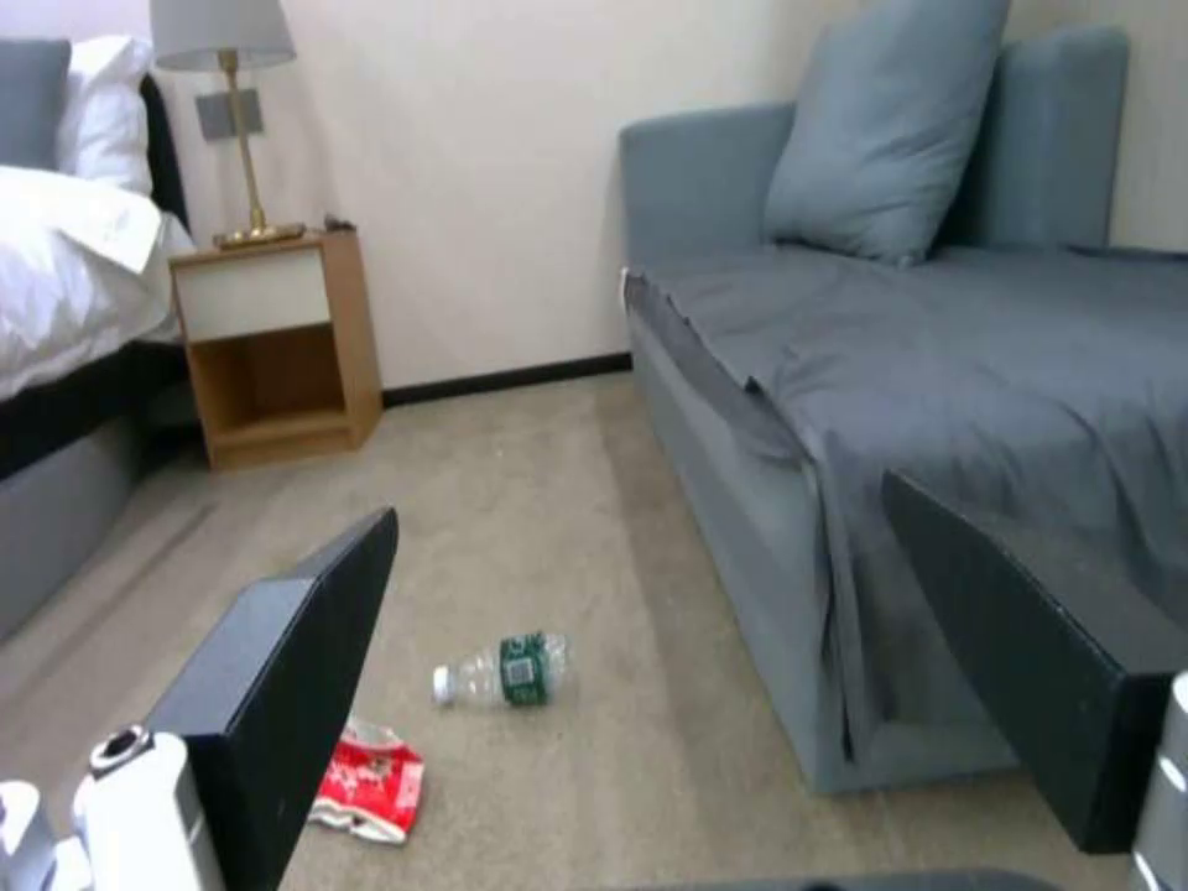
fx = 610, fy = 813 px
Q: the green label at (521,654) how wide
Answer in mm. No need to be exact.
A: 58
